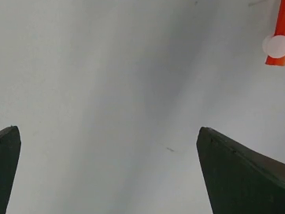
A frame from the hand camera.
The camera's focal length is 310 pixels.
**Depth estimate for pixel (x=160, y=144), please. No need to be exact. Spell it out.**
twenty-eight centimetres

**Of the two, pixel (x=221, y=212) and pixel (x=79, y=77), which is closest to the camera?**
pixel (x=221, y=212)

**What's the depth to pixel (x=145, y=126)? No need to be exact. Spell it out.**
twenty-eight centimetres

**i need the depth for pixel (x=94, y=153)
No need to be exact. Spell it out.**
thirty centimetres

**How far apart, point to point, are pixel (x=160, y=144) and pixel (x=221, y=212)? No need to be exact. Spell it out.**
sixteen centimetres

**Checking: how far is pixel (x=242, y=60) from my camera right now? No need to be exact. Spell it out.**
twenty-five centimetres

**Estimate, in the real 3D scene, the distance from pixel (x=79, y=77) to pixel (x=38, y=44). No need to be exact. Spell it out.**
five centimetres

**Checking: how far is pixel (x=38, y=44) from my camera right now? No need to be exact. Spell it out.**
twenty-nine centimetres

